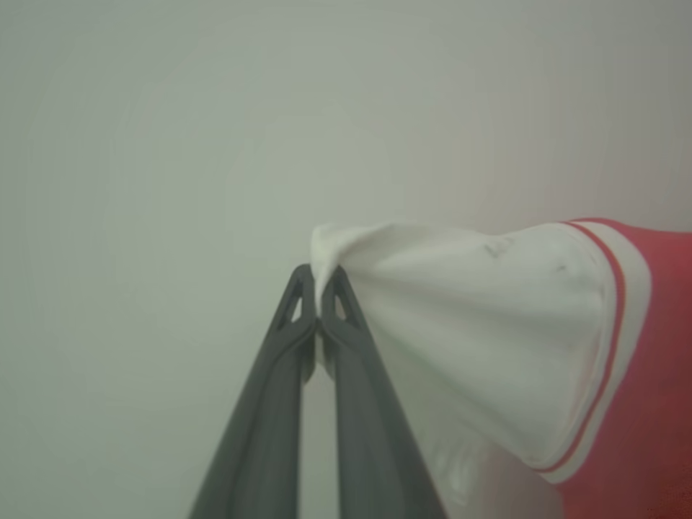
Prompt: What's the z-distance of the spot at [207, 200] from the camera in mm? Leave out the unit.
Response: 275

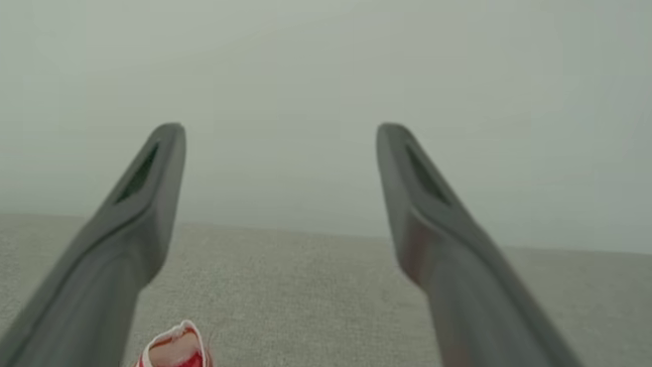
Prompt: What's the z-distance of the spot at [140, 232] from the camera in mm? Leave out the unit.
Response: 83

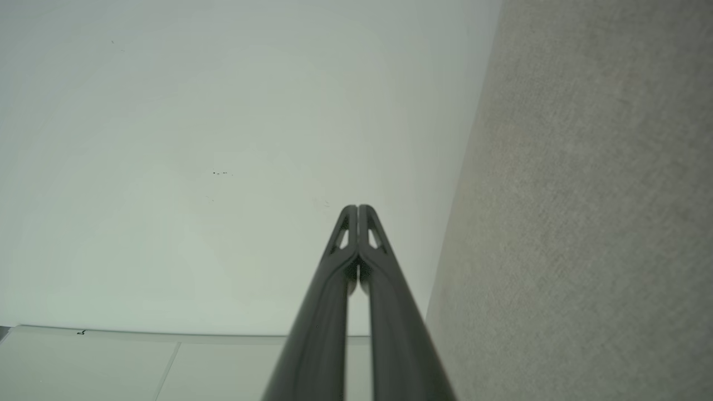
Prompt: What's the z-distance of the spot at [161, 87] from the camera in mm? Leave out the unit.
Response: 529

